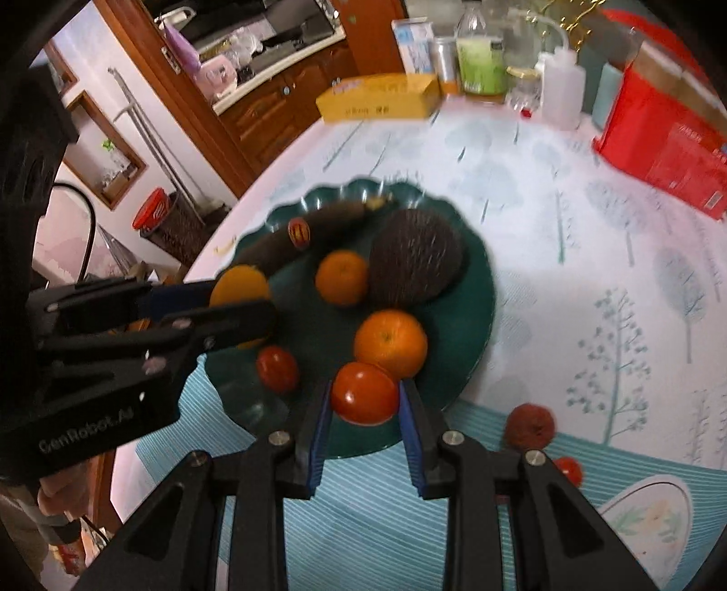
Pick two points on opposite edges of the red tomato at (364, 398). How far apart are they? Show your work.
Real size ≈ 2.7 cm
Edge pixels: (359, 426), (371, 364)
Apparent size = √((371 - 359)² + (426 - 364)²) = 63 px
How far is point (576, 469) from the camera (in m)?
0.108
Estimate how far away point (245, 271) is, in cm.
12.9
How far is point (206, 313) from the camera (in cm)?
10.0
